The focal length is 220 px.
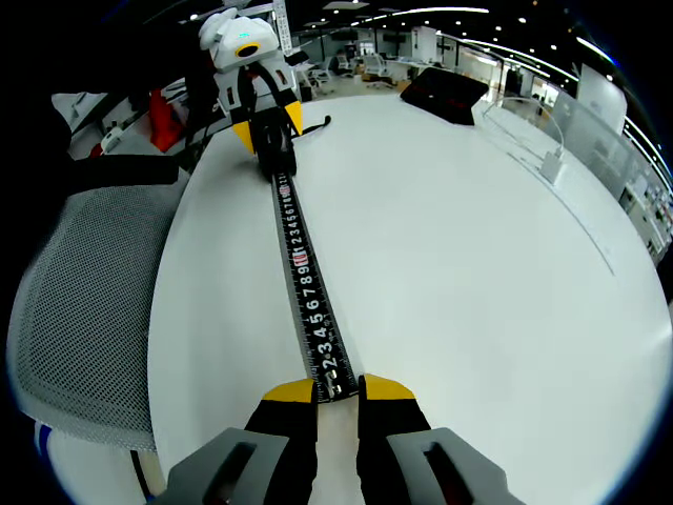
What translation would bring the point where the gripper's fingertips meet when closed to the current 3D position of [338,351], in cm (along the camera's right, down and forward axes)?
(-0.4, -1.2, 0.1)

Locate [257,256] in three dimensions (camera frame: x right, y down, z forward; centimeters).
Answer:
(-7.3, -1.1, 19.0)

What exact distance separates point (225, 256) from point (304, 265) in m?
0.086

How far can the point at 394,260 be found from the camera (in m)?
0.175

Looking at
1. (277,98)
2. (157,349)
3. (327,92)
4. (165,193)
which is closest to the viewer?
(157,349)

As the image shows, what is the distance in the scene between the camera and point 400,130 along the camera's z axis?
323 millimetres

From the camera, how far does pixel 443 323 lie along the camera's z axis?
14.2 centimetres

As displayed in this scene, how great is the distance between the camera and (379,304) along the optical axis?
15.5 cm

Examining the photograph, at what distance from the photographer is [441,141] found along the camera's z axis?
0.298 m

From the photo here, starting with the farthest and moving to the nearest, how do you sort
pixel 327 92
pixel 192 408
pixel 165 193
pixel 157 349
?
pixel 327 92 → pixel 165 193 → pixel 157 349 → pixel 192 408

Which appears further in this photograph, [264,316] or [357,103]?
[357,103]

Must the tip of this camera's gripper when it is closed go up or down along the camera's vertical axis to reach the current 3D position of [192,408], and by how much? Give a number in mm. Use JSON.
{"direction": "down", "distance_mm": 43}

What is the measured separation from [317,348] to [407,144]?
0.310 m

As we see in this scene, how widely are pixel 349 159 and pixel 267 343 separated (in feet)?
0.795

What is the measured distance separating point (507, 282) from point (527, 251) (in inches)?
2.26

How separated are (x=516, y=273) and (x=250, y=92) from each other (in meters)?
0.370

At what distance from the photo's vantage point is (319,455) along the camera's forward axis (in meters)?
0.100

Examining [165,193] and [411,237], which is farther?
[165,193]

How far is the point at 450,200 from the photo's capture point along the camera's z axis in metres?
0.212

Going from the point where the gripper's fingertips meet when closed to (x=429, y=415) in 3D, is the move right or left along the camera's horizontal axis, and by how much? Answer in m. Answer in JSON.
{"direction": "right", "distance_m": 0.053}

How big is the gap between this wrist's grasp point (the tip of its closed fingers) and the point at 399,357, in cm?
3.6

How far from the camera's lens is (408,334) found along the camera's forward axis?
0.141m

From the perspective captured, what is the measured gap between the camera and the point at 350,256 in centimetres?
18.1

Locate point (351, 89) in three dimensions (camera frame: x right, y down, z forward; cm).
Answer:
(20.3, -277.9, 265.0)

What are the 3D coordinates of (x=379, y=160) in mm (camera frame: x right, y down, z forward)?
(53, -141, 264)

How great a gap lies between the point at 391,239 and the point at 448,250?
52 millimetres
